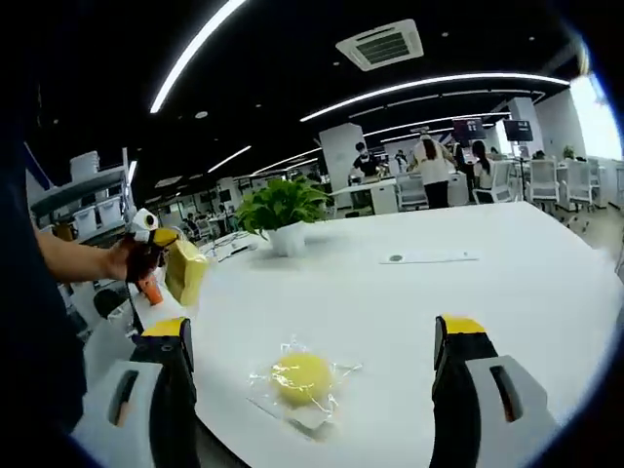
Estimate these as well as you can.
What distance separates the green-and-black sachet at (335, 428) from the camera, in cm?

I'd need a view that shows the green-and-black sachet, and this one doesn't.

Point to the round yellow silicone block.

(300, 376)

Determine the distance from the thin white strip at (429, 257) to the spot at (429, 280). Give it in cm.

12.1 centimeters.

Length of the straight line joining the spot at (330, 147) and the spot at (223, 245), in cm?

480.2 centimeters.

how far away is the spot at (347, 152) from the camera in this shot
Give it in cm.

527.3 centimeters.

